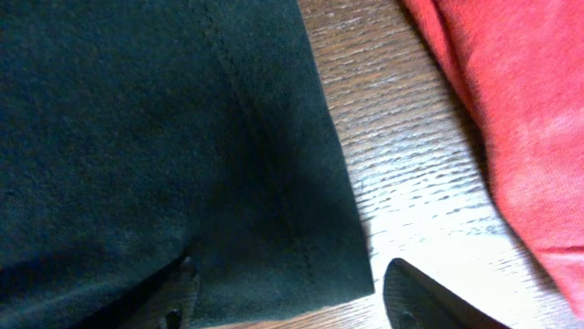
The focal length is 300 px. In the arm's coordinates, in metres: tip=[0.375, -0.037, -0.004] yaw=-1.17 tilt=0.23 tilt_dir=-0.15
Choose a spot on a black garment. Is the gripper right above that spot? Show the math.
Black garment: at (171, 153)
Where the gripper would land: (287, 264)
Gap right in the image ~ -0.035 m
Gap up in the image ~ 0.038 m
Image right, in the arm's axes = (cos(yaw), sin(yaw)) = (cos(-1.17), sin(-1.17)) = (0.390, -0.921)
Image up, in the arm's axes = (-sin(yaw), cos(yaw)) = (0.921, 0.390)
Move = gap right * image right + gap up * image up = -0.035 * (0.390, -0.921) + 0.038 * (0.921, 0.390) = (0.021, 0.047) m
Target = tip + move = (0.375, -0.037) + (0.021, 0.047) = (0.396, 0.010) m
Distance to move = sqrt(0.021**2 + 0.047**2) = 0.051 m
Lined up (within 0.02 m)? 0.051 >= 0.02, so no
